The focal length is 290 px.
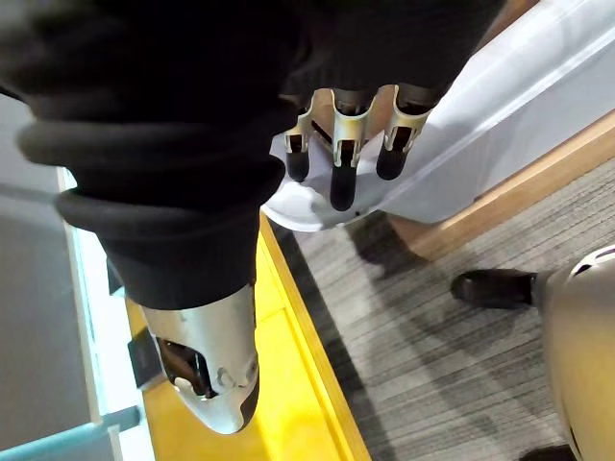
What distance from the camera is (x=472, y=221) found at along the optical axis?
1.461 ft

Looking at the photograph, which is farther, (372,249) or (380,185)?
(372,249)

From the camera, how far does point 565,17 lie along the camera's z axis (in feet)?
0.405

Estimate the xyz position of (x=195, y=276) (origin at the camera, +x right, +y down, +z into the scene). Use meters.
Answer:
(-0.022, 0.008, 0.061)

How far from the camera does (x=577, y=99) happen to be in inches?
9.30

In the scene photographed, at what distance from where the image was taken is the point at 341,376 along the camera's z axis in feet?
2.185

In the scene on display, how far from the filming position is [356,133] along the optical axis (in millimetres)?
125

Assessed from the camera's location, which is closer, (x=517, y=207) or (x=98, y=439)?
(x=517, y=207)

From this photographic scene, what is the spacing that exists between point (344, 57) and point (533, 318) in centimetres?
61.9

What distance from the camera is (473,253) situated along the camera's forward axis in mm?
567

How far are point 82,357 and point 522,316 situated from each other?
94.7 centimetres

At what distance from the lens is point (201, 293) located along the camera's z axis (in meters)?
0.064

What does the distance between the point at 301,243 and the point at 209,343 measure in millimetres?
708

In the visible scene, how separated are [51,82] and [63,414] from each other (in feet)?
2.681

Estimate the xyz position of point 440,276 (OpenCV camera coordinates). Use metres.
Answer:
(0.284, 0.073, 0.590)

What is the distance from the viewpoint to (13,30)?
0.038m

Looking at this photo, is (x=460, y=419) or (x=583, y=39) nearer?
(x=583, y=39)
